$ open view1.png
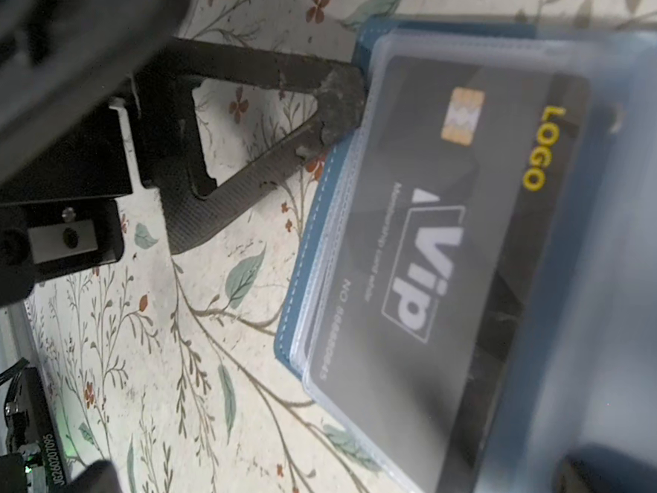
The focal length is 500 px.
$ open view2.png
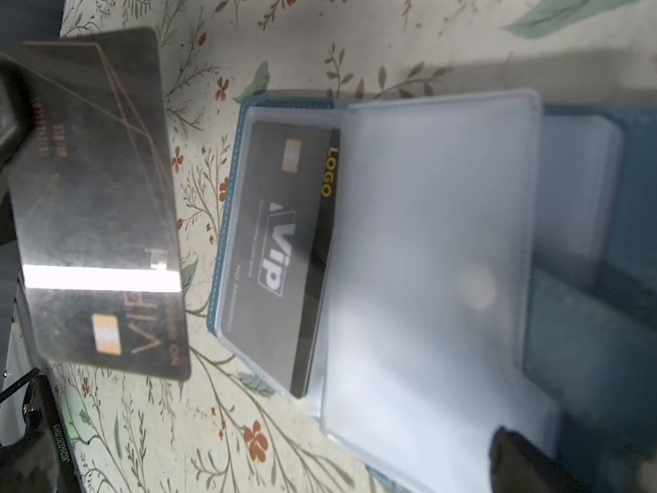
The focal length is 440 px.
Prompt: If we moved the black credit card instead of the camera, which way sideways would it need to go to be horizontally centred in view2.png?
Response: right

